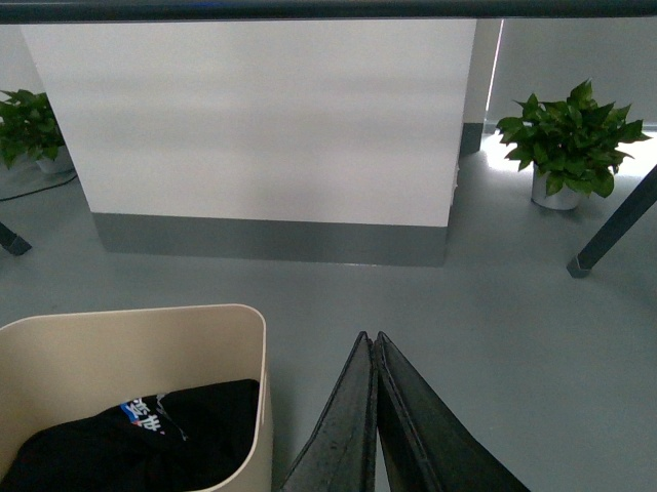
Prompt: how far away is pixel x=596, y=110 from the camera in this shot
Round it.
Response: 46 in.

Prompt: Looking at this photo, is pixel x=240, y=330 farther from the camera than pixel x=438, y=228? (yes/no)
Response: No.

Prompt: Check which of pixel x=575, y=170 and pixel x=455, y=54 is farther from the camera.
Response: Pixel x=575, y=170.

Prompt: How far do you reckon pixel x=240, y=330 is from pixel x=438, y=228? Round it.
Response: 22 in.

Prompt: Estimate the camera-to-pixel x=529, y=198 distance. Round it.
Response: 52 in.

